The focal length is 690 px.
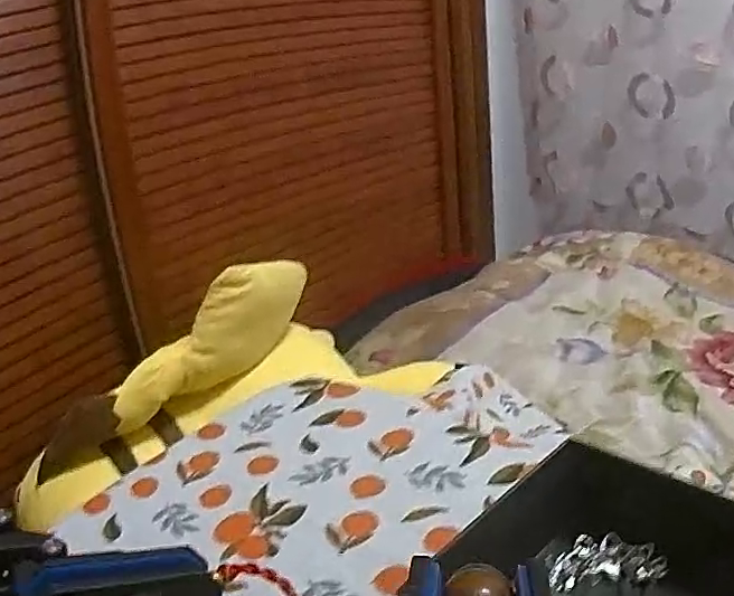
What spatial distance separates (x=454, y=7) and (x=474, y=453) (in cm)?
109.6

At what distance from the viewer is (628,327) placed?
112.1cm

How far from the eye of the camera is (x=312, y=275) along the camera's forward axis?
1151 mm

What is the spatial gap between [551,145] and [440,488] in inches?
80.48

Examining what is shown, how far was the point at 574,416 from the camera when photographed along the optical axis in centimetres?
90.6

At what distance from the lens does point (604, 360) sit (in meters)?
1.03

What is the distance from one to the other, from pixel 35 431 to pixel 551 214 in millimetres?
1894

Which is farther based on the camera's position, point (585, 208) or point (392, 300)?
point (585, 208)

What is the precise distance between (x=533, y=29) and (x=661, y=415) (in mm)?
1652

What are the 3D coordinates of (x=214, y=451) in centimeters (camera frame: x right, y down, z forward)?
(-10.5, 10.0, 45.2)

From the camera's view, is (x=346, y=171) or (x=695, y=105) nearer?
(x=346, y=171)

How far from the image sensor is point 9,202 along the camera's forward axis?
78.6cm

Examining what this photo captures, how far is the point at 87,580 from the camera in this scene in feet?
0.56

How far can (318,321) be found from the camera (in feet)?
3.85

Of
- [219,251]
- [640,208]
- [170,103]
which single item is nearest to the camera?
[170,103]

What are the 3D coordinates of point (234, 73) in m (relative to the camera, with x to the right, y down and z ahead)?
(-0.198, -0.328, 0.956)

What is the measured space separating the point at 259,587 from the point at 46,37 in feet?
2.47

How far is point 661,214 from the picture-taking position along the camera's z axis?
204.0 centimetres

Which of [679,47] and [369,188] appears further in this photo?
[679,47]

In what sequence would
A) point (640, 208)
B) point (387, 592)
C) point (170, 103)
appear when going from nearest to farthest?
point (387, 592) → point (170, 103) → point (640, 208)

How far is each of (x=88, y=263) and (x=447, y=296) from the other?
24.54 inches

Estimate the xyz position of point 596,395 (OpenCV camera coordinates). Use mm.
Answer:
(330, 137, 947)

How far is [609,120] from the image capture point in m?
2.06
